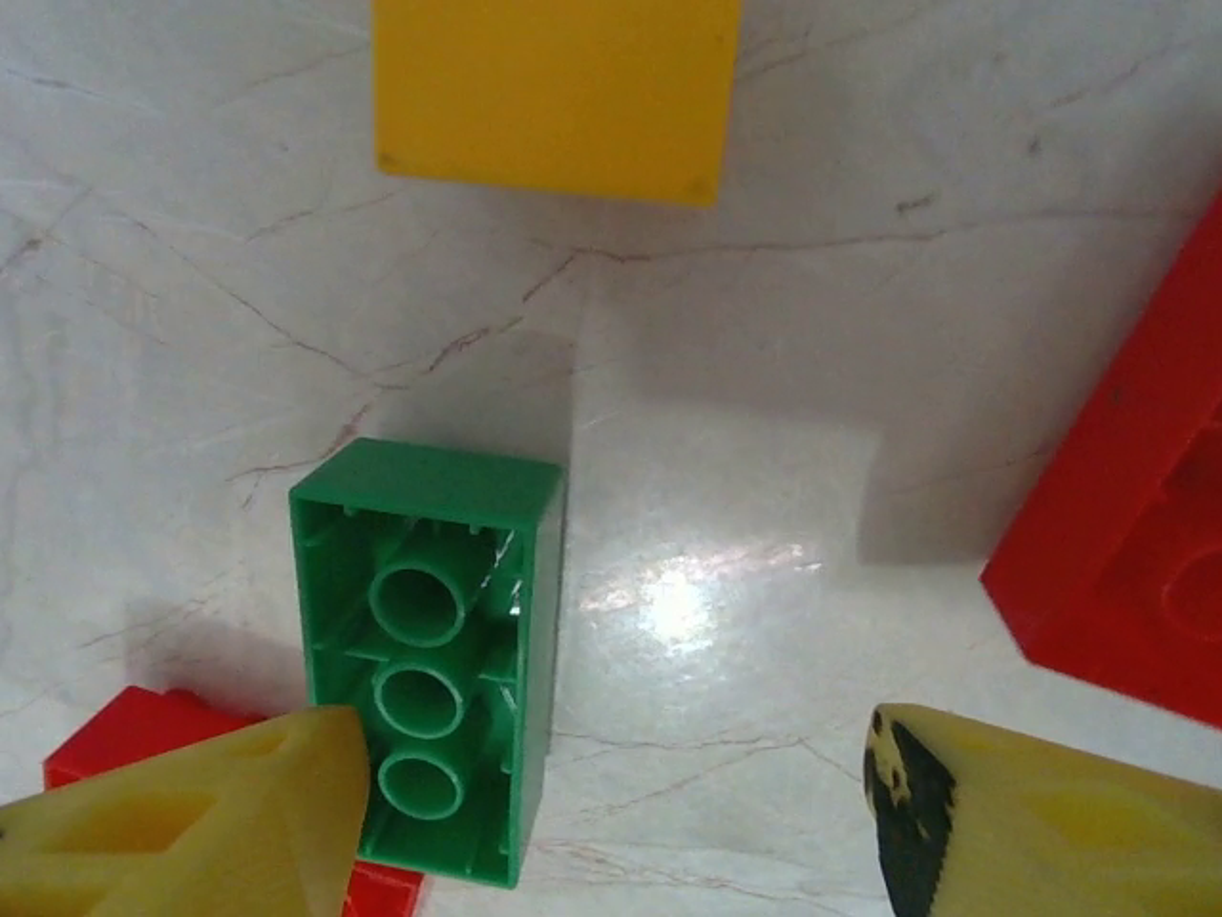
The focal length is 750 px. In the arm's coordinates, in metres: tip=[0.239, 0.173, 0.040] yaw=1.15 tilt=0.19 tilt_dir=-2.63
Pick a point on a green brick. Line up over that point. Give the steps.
Green brick: at (426, 549)
Spot straight below the gripper: (640, 618)
Offset right in the picture: about -0.026 m
Offset up in the picture: about 0.020 m
Picture right, in the arm's axes = (cos(yaw), sin(yaw)) = (cos(1.15), sin(1.15)) = (0.408, 0.913)
Picture up, in the arm's axes = (-sin(yaw), cos(yaw)) = (-0.913, 0.408)
Move = offset right * picture right + offset up * picture up = -0.026 * (0.408, 0.913) + 0.020 * (-0.913, 0.408) = (-0.029, -0.016) m
New position = tip + move = (0.239, 0.173) + (-0.029, -0.016) = (0.210, 0.157) m
Length of the move = sqrt((-0.029)^2 + (-0.016)^2) = 0.033 m
Lined up already (within 0.02 m)? 0.033 >= 0.02, so no
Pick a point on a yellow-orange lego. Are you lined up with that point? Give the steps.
Yellow-orange lego: at (583, 96)
Spot straight below the gripper: (640, 618)
Offset right in the picture: about -0.002 m
Offset up in the picture: about 0.073 m
Picture right, in the arm's axes = (cos(yaw), sin(yaw)) = (cos(1.15), sin(1.15)) = (0.408, 0.913)
Picture up, in the arm's axes = (-sin(yaw), cos(yaw)) = (-0.913, 0.408)
Move = offset right * picture right + offset up * picture up = -0.002 * (0.408, 0.913) + 0.073 * (-0.913, 0.408) = (-0.067, 0.028) m
New position = tip + move = (0.239, 0.173) + (-0.067, 0.028) = (0.172, 0.201) m
Length of the move = sqrt((-0.067)^2 + 0.028^2) = 0.073 m
Lined up (within 0.02 m)? 0.073 >= 0.02, so no
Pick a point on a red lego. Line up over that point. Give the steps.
Red lego: at (1100, 577)
Spot straight below the gripper: (640, 618)
Offset right in the picture: about 0.054 m
Offset up in the picture: about 0.023 m
Picture right, in the arm's axes = (cos(yaw), sin(yaw)) = (cos(1.15), sin(1.15)) = (0.408, 0.913)
Picture up, in the arm's axes = (-sin(yaw), cos(yaw)) = (-0.913, 0.408)
Move = offset right * picture right + offset up * picture up = 0.054 * (0.408, 0.913) + 0.023 * (-0.913, 0.408) = (0.001, 0.059) m
New position = tip + move = (0.239, 0.173) + (0.001, 0.059) = (0.240, 0.232) m
Length of the move = sqrt(0.001^2 + 0.059^2) = 0.059 m
Lined up already (within 0.02 m)? 0.059 >= 0.02, so no
